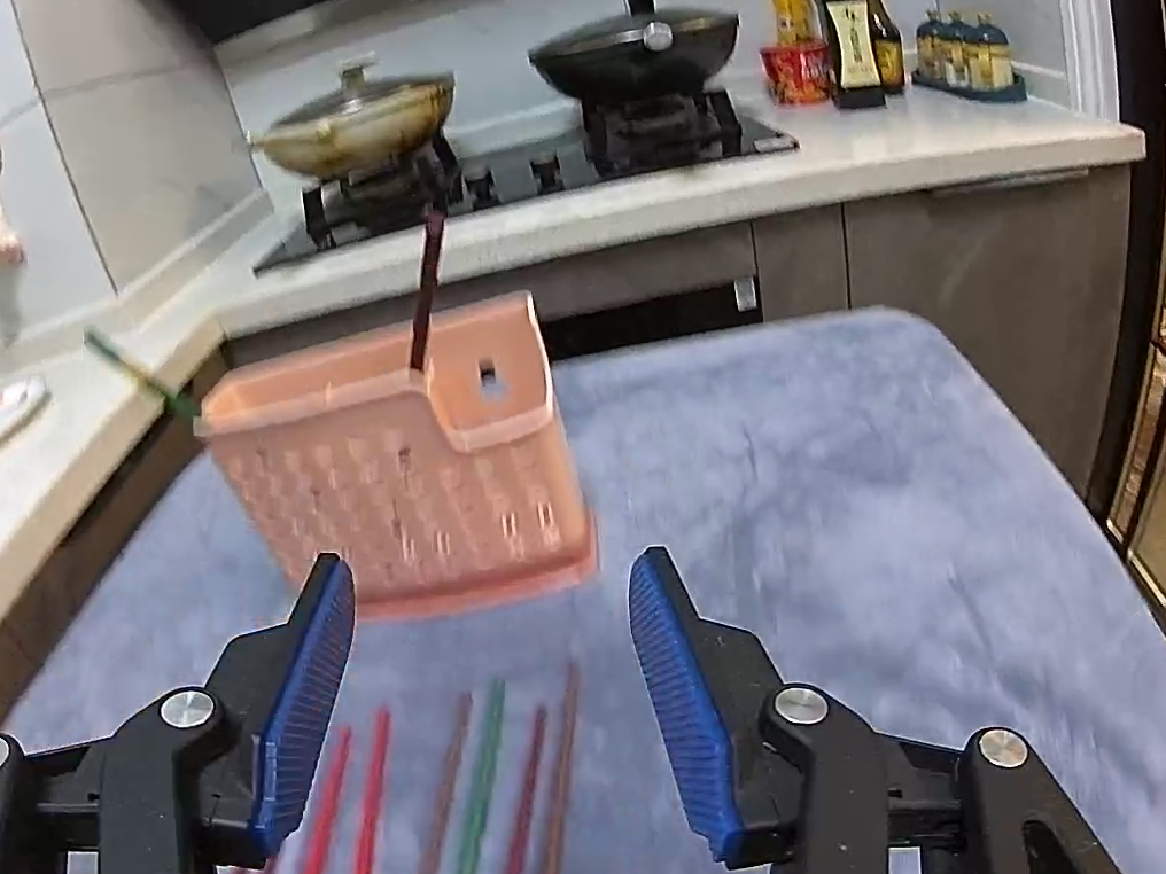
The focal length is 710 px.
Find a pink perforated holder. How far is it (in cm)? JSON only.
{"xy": [438, 482], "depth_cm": 34.6}
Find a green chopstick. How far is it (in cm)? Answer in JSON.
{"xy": [489, 761], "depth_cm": 29.1}
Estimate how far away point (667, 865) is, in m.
0.222
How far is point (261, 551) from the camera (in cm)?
48.7
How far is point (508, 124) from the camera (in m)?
1.260
